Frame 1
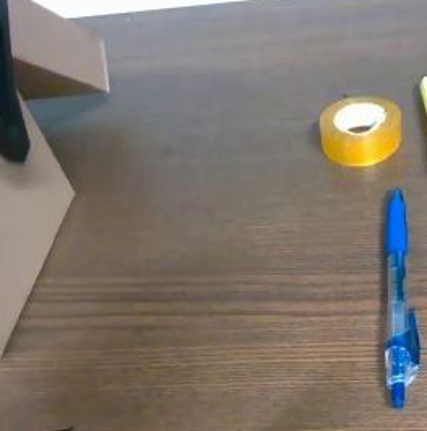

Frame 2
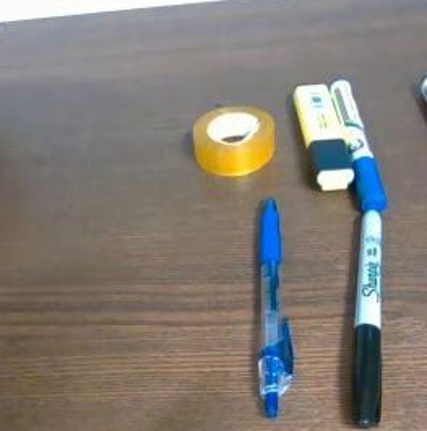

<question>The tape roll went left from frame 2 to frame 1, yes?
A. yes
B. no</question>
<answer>B.</answer>
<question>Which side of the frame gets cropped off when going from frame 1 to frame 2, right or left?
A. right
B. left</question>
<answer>B.</answer>
